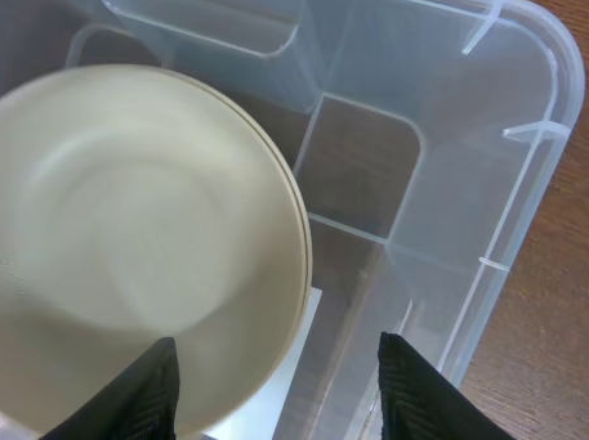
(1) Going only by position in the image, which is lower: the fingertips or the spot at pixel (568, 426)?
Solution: the spot at pixel (568, 426)
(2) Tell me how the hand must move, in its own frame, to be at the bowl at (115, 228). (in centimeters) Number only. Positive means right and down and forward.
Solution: -9.9, 5.3, 16.6
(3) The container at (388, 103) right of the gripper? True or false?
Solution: true
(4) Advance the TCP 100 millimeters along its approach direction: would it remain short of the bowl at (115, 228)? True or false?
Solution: true
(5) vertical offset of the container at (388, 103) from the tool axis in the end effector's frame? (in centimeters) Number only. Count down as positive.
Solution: -2.3
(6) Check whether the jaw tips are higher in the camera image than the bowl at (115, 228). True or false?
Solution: false
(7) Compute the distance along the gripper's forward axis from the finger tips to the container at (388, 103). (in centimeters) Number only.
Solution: 18.6
